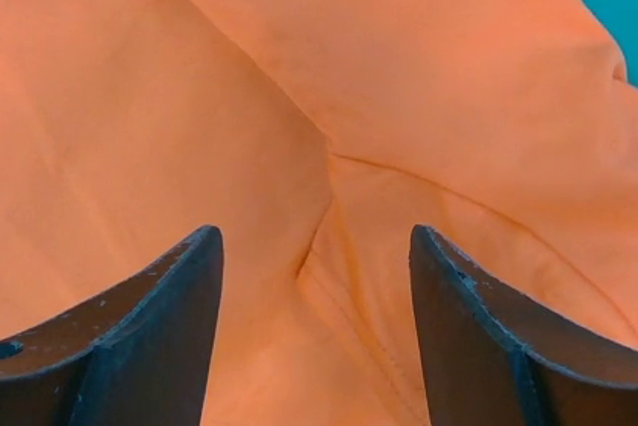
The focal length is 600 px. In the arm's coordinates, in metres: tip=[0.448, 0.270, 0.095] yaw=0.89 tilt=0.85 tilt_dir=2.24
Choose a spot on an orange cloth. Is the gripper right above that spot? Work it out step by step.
Orange cloth: at (72, 63)
Spot straight below the gripper: (268, 206)
Offset right in the picture ≈ -0.066 m
Offset up in the picture ≈ 0.050 m
Picture right, in the arm's axes = (cos(yaw), sin(yaw)) = (cos(0.89), sin(0.89)) = (0.629, 0.777)
Picture up, in the arm's axes = (-sin(yaw), cos(yaw)) = (-0.777, 0.629)
Move = offset right × picture right + offset up × picture up = -0.066 × (0.629, 0.777) + 0.050 × (-0.777, 0.629) = (-0.080, -0.020) m
Target = tip + move = (0.448, 0.270) + (-0.080, -0.020) = (0.368, 0.250) m
Length of the move = √((-0.080)² + (-0.020)²) = 0.082 m
Lined up (within 0.02 m)? 0.082 ≥ 0.02, so no
